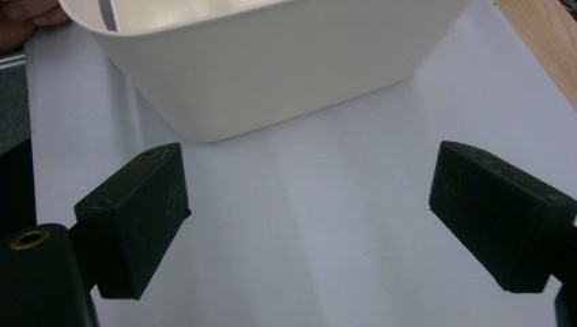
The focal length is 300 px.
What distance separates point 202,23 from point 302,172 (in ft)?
0.490

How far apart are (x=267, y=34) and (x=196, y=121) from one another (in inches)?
3.67

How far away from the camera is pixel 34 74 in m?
0.290

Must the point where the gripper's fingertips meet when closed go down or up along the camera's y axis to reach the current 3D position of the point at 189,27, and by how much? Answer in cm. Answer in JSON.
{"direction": "up", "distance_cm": 7.1}

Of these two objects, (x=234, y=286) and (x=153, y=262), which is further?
(x=234, y=286)

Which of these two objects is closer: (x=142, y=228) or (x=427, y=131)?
(x=142, y=228)

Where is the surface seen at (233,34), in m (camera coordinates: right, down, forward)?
(-0.027, -0.065, 0.148)

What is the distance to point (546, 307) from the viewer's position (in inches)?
8.74

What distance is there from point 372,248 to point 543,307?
133mm

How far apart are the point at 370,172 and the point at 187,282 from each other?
174 millimetres

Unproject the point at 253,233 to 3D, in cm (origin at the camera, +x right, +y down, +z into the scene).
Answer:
(-2.7, 5.6, 23.8)

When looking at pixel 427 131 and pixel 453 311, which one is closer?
pixel 453 311

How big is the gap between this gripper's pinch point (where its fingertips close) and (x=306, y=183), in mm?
140

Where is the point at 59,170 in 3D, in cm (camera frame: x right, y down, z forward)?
(-19.9, 0.6, 25.5)

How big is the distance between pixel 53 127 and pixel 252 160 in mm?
187

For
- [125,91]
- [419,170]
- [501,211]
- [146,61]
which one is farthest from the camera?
[125,91]

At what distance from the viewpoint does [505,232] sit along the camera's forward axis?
0.234 ft

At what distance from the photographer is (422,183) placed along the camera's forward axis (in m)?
0.252

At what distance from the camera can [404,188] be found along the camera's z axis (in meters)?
0.251

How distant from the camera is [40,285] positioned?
0.051 meters

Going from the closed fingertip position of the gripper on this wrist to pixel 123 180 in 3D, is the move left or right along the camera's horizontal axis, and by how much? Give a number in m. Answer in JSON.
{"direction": "left", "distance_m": 0.051}

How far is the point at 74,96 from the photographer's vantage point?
0.280m

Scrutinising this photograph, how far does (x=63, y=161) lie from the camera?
0.258 metres

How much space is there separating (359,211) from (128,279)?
0.201 metres

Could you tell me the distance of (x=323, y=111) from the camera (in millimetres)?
274

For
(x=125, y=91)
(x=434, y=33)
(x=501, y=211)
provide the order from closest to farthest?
(x=501, y=211), (x=434, y=33), (x=125, y=91)

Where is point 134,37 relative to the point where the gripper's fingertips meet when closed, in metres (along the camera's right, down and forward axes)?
(-0.077, -0.064, 0.018)
